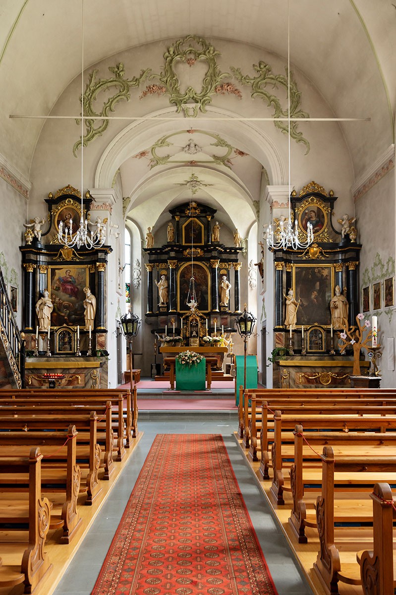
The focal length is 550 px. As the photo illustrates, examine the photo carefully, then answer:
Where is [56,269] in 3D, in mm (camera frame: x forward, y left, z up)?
(15953, 4147, 805)

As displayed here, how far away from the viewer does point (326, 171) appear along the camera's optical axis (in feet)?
52.0

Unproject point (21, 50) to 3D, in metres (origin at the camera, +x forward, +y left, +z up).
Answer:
(13.10, 4.25, 5.92)

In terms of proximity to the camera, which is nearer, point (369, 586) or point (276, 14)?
point (369, 586)

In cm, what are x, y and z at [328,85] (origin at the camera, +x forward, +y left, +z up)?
(1503, -361, 584)

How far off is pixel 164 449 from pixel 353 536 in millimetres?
4772

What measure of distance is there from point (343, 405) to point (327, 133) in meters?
11.4

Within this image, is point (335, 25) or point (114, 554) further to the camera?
point (335, 25)

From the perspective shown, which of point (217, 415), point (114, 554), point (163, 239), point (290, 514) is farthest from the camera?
point (163, 239)

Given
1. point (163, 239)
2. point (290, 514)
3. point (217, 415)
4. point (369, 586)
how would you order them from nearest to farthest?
point (369, 586)
point (290, 514)
point (217, 415)
point (163, 239)

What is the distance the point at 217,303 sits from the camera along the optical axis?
25312 millimetres

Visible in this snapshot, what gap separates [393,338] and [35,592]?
10.5m

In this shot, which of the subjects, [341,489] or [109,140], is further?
[109,140]

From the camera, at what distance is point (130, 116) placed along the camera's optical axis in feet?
52.0

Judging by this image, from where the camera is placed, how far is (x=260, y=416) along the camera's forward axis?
34.1 feet

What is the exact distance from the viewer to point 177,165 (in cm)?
2100

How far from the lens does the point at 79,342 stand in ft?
51.3

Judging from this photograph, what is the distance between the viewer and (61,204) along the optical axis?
622 inches

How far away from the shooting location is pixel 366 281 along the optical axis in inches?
579

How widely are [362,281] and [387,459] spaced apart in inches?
487

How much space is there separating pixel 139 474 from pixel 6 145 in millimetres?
10501

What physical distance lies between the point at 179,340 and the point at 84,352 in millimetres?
7491

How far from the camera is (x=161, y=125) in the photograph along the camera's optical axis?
16234mm
